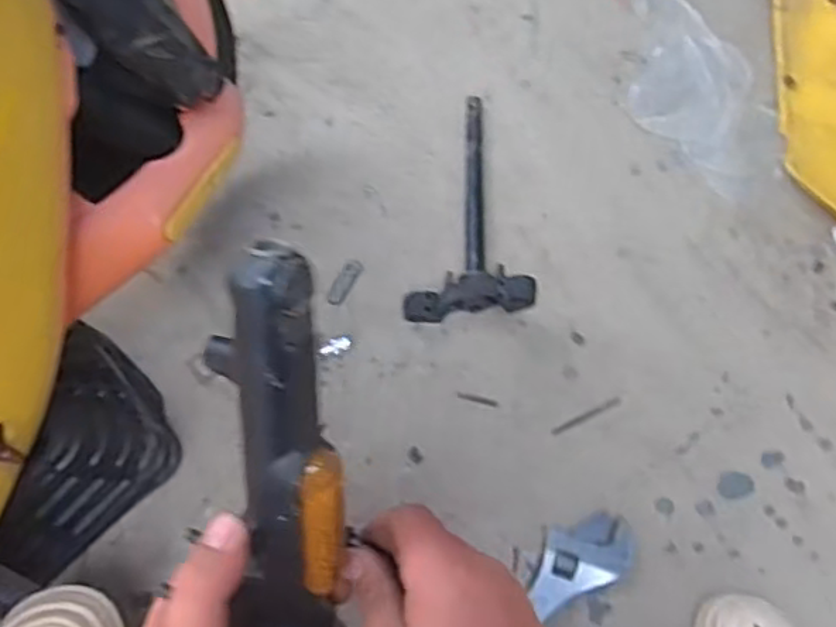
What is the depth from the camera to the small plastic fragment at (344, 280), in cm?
107.3
